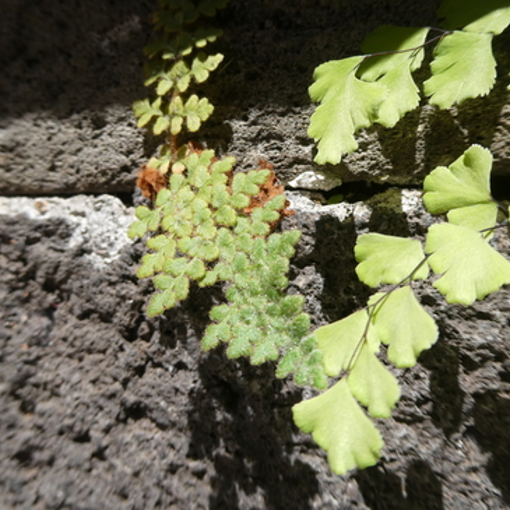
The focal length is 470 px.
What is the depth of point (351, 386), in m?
0.069
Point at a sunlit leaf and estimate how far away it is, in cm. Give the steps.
Pixel: (341, 108)
Edge pixels: (327, 162), (352, 57)
Span in pixels = √((352 − 327)² + (162 − 57)²) = 108 px
Physical span ≈ 1.7 cm
Distance = focal length × physical span ÷ span in pixels = 470 × 1.7 ÷ 108 = 7.4 cm
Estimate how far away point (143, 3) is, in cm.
9.6
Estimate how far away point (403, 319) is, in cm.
6.8
